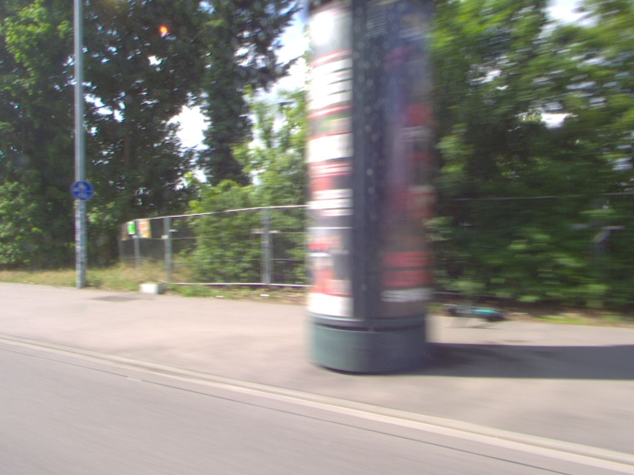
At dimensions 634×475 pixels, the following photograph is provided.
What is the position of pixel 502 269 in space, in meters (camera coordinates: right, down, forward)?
(3.47, 0.58, 9.17)

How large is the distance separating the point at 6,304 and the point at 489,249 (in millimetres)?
11011

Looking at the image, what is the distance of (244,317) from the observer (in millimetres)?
9417

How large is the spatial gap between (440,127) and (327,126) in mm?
5053

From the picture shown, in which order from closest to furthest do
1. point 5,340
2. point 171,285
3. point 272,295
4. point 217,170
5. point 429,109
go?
point 429,109 → point 5,340 → point 272,295 → point 171,285 → point 217,170

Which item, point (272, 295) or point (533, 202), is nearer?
point (533, 202)

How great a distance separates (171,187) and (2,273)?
23.3 feet

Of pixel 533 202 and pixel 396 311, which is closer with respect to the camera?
pixel 396 311

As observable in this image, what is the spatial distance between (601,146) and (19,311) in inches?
471

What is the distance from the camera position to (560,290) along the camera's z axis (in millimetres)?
8596

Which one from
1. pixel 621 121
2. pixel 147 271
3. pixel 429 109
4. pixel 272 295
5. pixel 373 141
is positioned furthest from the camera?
pixel 147 271

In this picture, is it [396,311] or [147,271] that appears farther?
[147,271]

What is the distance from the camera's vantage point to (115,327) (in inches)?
341

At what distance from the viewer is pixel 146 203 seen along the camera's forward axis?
21.9 metres

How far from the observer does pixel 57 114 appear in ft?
69.5

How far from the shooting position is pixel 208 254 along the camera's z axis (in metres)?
13.6

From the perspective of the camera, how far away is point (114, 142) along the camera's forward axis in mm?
21684

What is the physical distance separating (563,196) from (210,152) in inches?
480

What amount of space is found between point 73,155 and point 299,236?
13163mm

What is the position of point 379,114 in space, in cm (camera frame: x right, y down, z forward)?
(68, -128, 537)

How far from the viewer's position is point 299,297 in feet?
37.3

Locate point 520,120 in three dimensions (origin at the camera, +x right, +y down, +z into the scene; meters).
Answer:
(4.10, -2.28, 9.92)

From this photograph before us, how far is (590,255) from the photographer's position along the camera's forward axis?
8.51m
